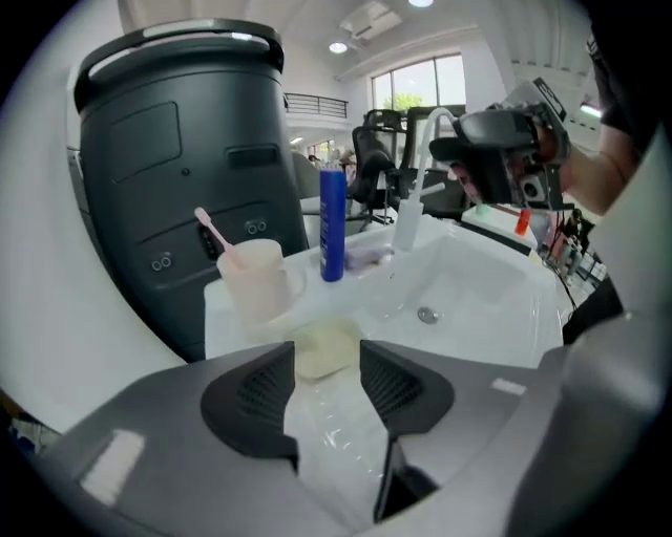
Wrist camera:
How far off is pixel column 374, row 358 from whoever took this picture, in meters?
0.081 meters.

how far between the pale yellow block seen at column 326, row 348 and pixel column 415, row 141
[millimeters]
959 millimeters.

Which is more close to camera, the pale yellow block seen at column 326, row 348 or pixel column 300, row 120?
The pale yellow block seen at column 326, row 348.

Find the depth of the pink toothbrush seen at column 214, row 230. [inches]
7.0 inches.

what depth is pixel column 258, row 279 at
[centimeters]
18.2 centimeters.

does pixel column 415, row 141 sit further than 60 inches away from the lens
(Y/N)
N.

